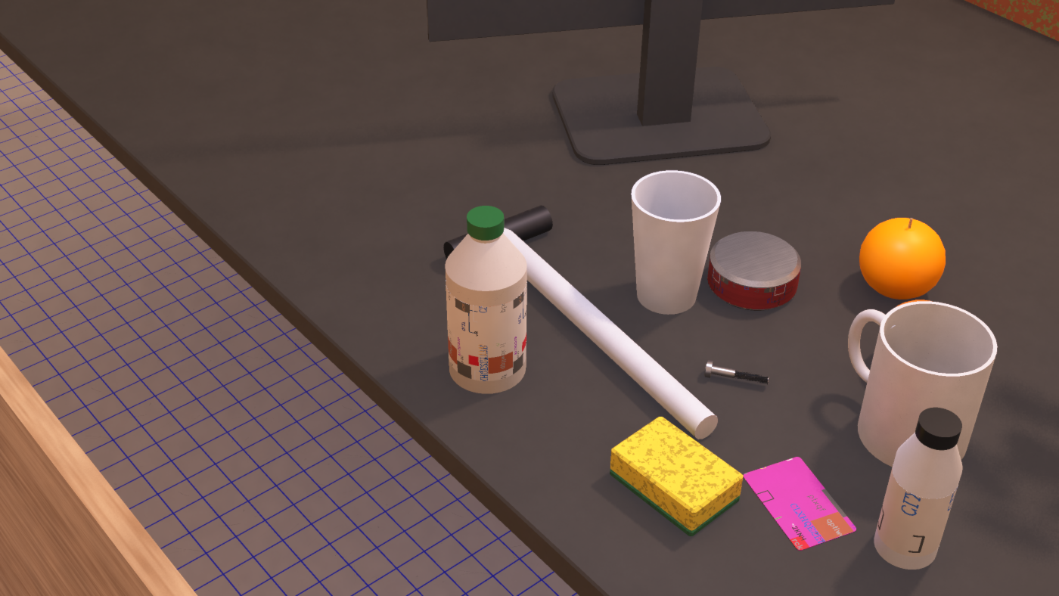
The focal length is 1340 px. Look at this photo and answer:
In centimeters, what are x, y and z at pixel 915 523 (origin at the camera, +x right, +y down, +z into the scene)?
(28.3, 16.5, 98.1)

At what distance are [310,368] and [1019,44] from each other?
1.125 m

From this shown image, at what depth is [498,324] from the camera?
3.638 ft

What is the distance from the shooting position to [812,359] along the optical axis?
1195 mm

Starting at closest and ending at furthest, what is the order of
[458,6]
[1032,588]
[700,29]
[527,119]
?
[1032,588] < [458,6] < [527,119] < [700,29]

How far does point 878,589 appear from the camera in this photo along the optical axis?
99.7 cm

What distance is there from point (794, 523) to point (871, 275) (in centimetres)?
29.6

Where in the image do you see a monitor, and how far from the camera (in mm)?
(666, 76), 1439 mm

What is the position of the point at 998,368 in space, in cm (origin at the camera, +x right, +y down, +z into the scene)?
(41.6, 6.3, 118.8)

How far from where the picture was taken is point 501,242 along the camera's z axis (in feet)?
3.561

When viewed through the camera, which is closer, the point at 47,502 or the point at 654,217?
the point at 47,502

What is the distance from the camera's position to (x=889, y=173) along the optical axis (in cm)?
142.5

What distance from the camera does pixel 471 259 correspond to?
3.555 feet

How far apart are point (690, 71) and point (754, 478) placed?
1.738ft

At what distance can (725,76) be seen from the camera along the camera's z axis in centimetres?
156.0

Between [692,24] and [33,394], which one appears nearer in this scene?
[33,394]

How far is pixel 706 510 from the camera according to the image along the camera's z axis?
102.9 cm

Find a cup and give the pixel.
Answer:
[672,241]

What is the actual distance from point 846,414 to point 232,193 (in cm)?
66.0
